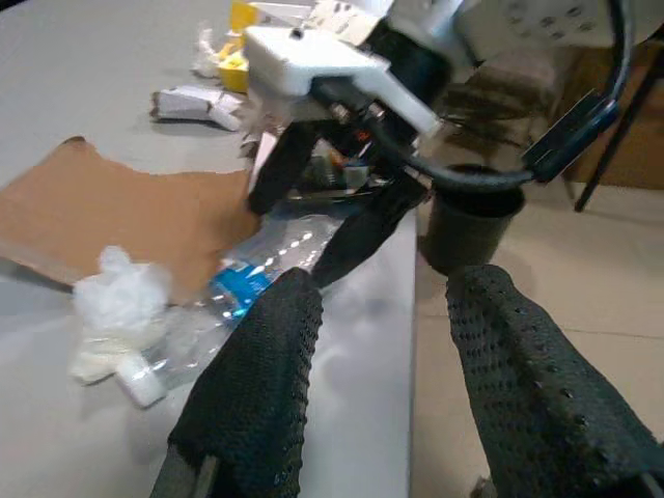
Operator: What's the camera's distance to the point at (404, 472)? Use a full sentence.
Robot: From the viewpoint of this photo, the point at (404, 472) is 0.221m away.
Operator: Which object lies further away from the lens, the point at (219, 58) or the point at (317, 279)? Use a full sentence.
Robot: Of the point at (219, 58) and the point at (317, 279), the more distant from the viewpoint is the point at (219, 58).
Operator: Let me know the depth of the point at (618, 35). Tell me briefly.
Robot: The camera depth at the point at (618, 35) is 0.161m.
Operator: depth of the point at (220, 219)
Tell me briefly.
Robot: Measured from the camera, the point at (220, 219) is 0.321m away.
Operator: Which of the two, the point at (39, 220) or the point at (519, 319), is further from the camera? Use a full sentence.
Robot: For the point at (39, 220) versus the point at (519, 319), the deeper object is the point at (39, 220).
